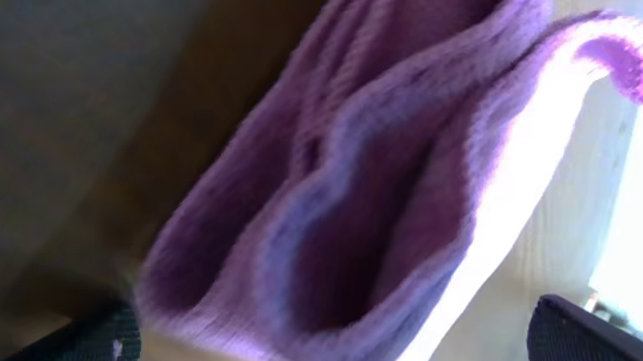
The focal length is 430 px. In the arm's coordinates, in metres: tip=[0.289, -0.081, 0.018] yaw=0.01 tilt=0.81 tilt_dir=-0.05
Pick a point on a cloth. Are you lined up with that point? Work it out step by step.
Cloth: at (352, 205)
Spot straight below the gripper: (234, 254)
Offset right in the image ≈ 0.005 m
Offset up in the image ≈ 0.030 m
Image right, in the arm's axes = (cos(yaw), sin(yaw)) = (cos(0.01), sin(0.01)) = (1.000, 0.010)
Image up, in the arm's axes = (-sin(yaw), cos(yaw)) = (-0.010, 1.000)
Move = offset right × image right + offset up × image up = 0.005 × (1.000, 0.010) + 0.030 × (-0.010, 1.000) = (0.005, 0.030) m
Target = tip + move = (0.289, -0.081) + (0.005, 0.030) = (0.294, -0.051) m
Distance to move = √(0.005² + 0.030²) = 0.030 m
Lined up (within 0.02 m)? 0.030 ≥ 0.02, so no
